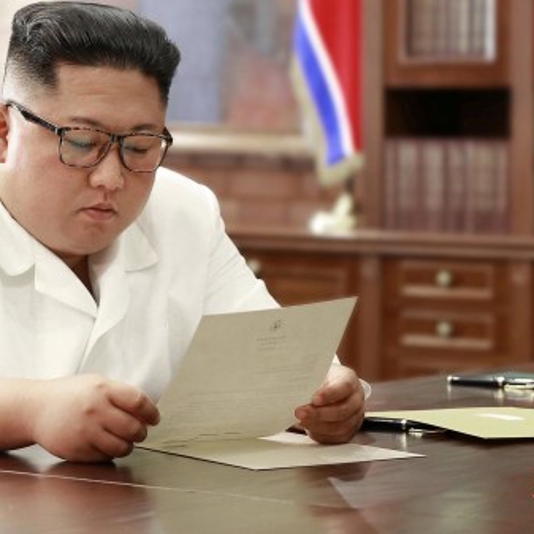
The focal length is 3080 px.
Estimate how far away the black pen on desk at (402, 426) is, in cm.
354.6
